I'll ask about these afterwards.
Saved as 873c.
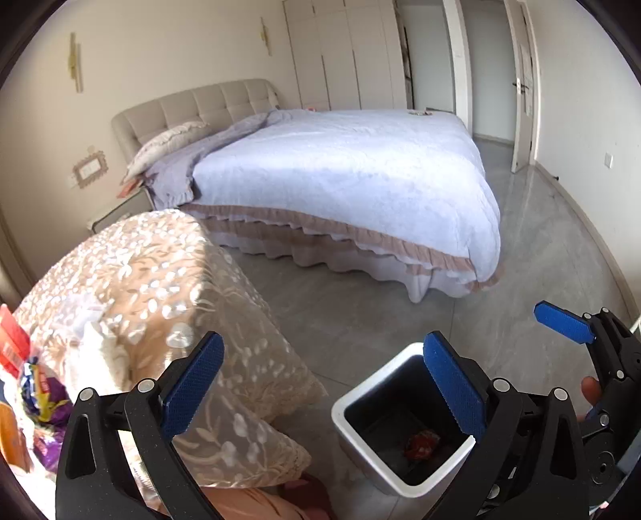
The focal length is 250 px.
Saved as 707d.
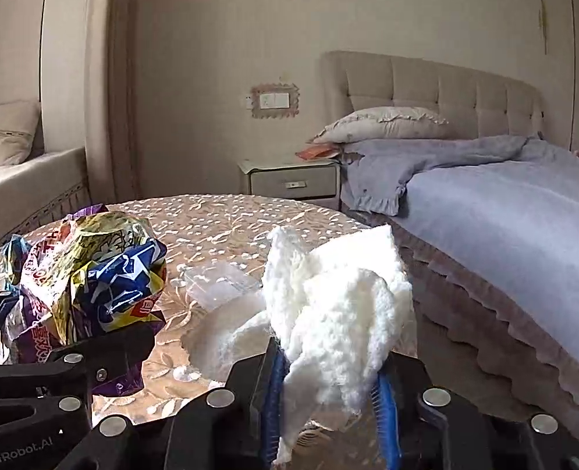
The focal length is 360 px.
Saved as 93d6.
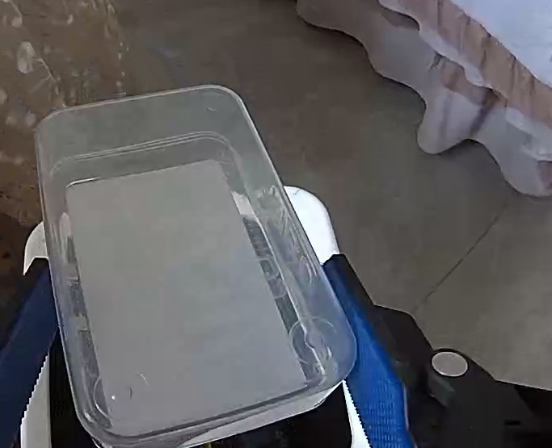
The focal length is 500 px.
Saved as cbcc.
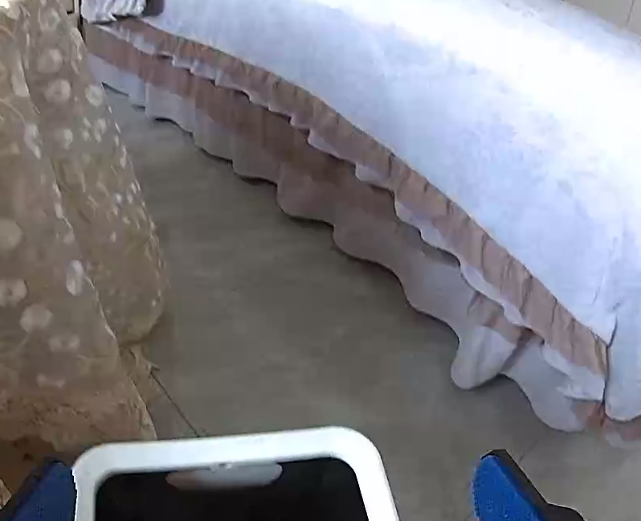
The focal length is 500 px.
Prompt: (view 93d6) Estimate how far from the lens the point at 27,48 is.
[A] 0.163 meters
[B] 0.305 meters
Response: B

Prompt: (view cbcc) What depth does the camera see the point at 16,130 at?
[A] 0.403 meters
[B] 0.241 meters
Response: B

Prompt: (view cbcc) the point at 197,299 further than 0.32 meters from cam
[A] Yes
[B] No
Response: A

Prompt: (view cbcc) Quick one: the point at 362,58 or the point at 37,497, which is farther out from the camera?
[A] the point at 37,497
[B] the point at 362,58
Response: B

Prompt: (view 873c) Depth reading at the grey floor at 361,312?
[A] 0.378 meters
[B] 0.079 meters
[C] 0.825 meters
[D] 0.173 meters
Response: C

